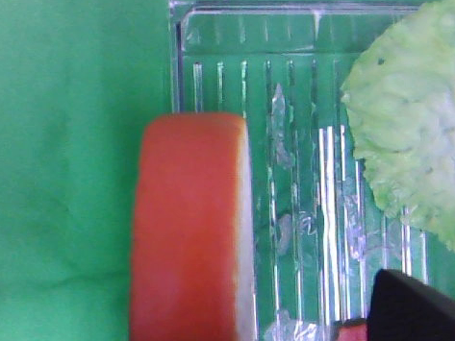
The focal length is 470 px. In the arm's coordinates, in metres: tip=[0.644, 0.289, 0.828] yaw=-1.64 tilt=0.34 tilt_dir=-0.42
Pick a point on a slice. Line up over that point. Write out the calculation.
Slice: pixel (192, 315)
Spot straight below the gripper: (178, 306)
Gap right in the picture ~ -0.002 m
Gap up in the picture ~ 0.008 m
Picture right, in the arm's axes = (cos(yaw), sin(yaw)) = (cos(-1.64), sin(-1.64)) = (-0.069, -0.998)
Picture up, in the arm's axes = (-sin(yaw), cos(yaw)) = (0.998, -0.069)
Move = gap right * picture right + gap up * picture up = -0.002 * (-0.069, -0.998) + 0.008 * (0.998, -0.069) = (0.008, 0.001) m
New position = tip + move = (0.644, 0.289) + (0.008, 0.001) = (0.652, 0.290) m
Length of the move = sqrt(0.008**2 + 0.001**2) = 0.008 m
Lined up before the move (within 0.02 m)? 0.008 < 0.02, so yes
